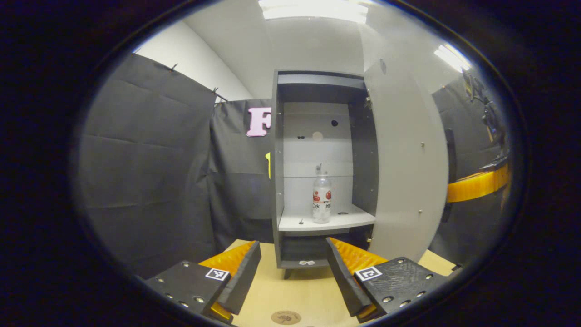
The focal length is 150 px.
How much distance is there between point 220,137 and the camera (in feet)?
1.20

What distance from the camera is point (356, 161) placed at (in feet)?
2.15

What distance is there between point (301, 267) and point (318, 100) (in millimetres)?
831

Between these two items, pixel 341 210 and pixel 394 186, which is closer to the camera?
pixel 394 186

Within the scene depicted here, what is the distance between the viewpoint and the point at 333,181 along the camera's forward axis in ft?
2.38

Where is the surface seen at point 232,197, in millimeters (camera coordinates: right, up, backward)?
(-147, -90, -338)

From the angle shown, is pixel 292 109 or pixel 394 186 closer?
pixel 394 186

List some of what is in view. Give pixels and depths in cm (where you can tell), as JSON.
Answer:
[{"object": "shelf", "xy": [327, 222], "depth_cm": 47.1}, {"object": "bottle", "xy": [322, 200], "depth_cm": 45.7}, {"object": "cabinet", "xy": [317, 172]}]

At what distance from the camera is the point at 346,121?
71.7cm

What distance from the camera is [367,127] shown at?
1.699 ft

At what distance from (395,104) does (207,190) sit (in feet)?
1.91

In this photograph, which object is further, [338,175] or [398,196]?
[338,175]

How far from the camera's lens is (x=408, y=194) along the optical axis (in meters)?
0.28

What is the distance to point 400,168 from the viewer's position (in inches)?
12.69

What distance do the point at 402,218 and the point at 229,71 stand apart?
1118 mm

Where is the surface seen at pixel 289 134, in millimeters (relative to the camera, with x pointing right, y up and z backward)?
(-5, 187, -727)

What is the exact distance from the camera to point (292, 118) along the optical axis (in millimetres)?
725

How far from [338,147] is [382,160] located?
1.048 feet
